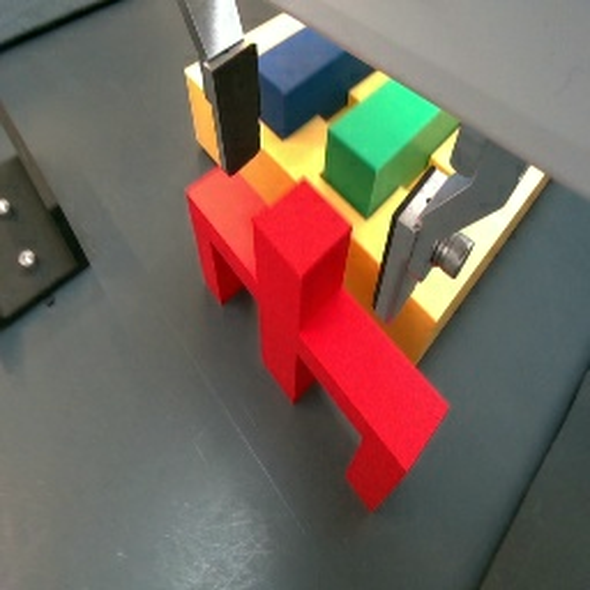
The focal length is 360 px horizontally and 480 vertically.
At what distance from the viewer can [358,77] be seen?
0.27 m

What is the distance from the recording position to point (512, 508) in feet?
0.65

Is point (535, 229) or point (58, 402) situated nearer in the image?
point (58, 402)

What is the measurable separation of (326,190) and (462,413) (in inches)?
5.25

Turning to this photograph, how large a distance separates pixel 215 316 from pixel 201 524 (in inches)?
3.85

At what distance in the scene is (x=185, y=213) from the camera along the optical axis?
0.29m

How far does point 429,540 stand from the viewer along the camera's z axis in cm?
19.0

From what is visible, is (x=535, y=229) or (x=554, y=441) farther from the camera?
(x=535, y=229)

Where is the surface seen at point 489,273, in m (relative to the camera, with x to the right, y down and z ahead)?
(0.150, -0.012, 0.267)

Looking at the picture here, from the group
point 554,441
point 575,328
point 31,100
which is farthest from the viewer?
point 31,100

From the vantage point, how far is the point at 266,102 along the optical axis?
24.0 centimetres

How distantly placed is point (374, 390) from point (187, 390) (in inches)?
4.80

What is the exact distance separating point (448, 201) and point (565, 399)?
19.6cm

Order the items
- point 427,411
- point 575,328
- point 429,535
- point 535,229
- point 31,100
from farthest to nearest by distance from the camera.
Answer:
point 31,100 > point 535,229 > point 575,328 > point 429,535 > point 427,411

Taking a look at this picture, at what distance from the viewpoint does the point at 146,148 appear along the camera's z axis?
1.043ft

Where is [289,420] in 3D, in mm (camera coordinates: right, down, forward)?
(0, 57, 216)

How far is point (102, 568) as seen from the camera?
0.18m

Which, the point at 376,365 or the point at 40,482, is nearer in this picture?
the point at 376,365

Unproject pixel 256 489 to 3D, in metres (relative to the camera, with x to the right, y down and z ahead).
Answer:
(-0.018, 0.082, 0.200)

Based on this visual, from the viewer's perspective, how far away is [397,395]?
0.15 metres

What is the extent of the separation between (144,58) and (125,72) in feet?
0.08

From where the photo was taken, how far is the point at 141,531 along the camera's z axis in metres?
0.19

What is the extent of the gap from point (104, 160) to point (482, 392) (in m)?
0.32
